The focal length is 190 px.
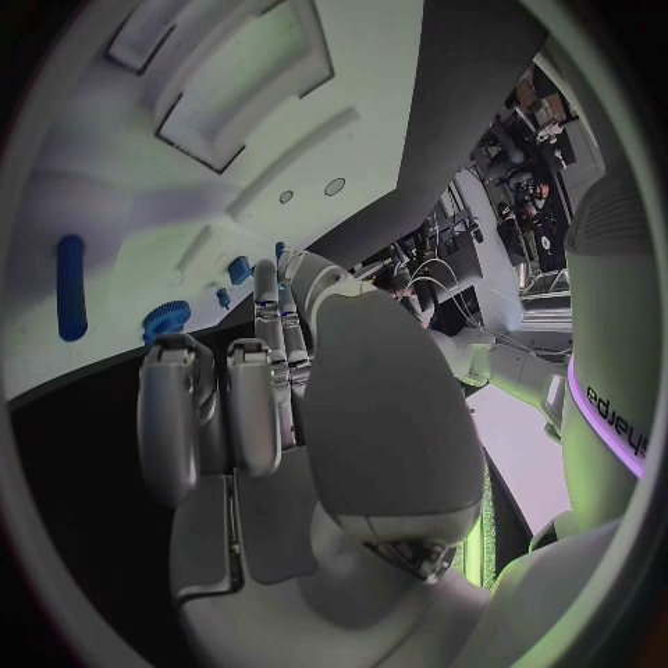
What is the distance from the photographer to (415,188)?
0.262m

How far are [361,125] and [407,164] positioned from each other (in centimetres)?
11.7

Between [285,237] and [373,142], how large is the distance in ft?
0.410

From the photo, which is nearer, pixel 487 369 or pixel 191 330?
pixel 191 330

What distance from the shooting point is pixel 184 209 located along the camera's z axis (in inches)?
3.60

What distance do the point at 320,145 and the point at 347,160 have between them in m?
0.040

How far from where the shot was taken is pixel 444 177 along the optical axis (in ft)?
0.845

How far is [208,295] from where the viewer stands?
0.217m

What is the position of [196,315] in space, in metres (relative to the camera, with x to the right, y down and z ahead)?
(-0.203, -0.022, 0.247)

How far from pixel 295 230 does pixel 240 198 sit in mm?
91

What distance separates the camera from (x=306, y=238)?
24.2cm

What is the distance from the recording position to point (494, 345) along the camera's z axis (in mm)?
357

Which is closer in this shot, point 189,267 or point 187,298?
point 189,267

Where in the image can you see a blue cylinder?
(70,284)

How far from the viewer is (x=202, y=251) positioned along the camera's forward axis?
13.2 centimetres

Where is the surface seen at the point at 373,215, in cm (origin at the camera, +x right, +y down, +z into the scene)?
(7.8, -16.3, 29.4)

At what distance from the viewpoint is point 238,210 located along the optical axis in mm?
123

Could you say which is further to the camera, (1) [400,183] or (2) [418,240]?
(2) [418,240]
